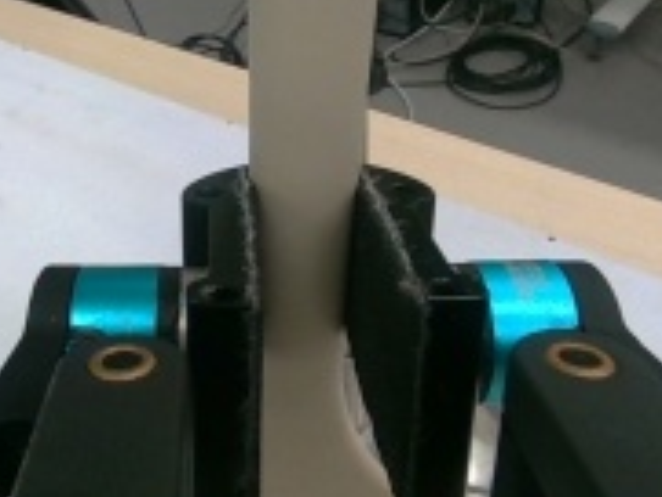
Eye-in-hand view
- excess range of the surface at (543, 122) relative to the surface at (543, 334): 143.2 cm
- the beige plastic slotted spoon near (320, 9) depth from viewpoint: 9.5 cm
- range to the surface at (554, 338): 7.7 cm
- measured distance the surface at (448, 151) to the beige plastic slotted spoon near (320, 9): 38.1 cm
- the surface at (448, 151) vs the surface at (524, 341) farther: the surface at (448, 151)
- measured distance the surface at (543, 334) to the surface at (524, 341): 0.3 cm
- the surface at (656, 63) camera distance: 162.5 cm
- depth of the surface at (623, 38): 169.5 cm
